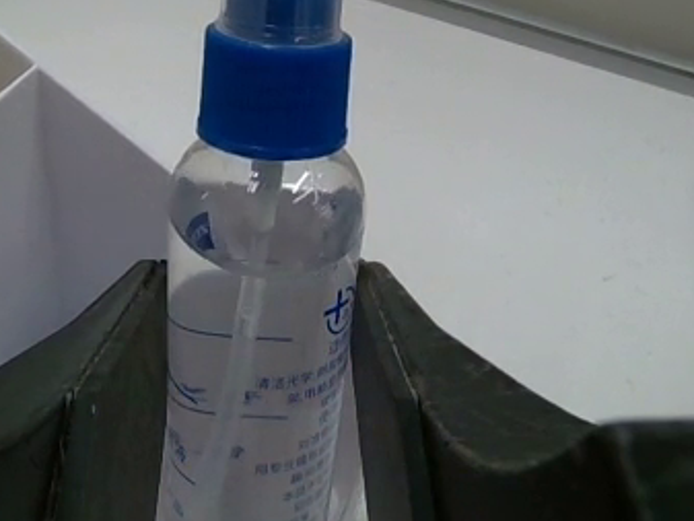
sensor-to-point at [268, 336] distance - 4.9 in
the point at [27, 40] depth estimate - 13.8 in
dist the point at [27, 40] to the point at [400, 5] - 8.2 in
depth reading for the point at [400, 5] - 17.7 in
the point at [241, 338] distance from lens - 4.9 in
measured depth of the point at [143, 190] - 7.1 in
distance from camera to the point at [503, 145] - 14.2 in
